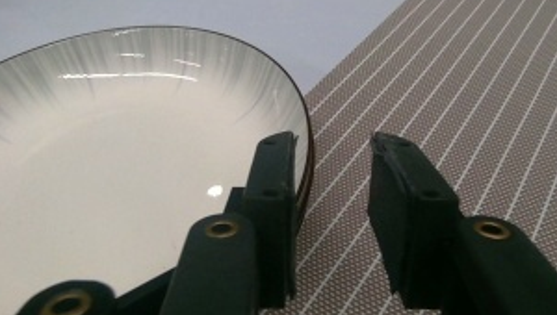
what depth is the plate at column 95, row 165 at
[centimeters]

~20.7 cm

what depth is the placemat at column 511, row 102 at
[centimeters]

~22.1 cm

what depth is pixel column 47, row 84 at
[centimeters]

~22.1 cm

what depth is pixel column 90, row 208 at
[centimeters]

~19.2 cm

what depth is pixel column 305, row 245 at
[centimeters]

~17.7 cm

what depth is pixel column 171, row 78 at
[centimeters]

~22.3 cm

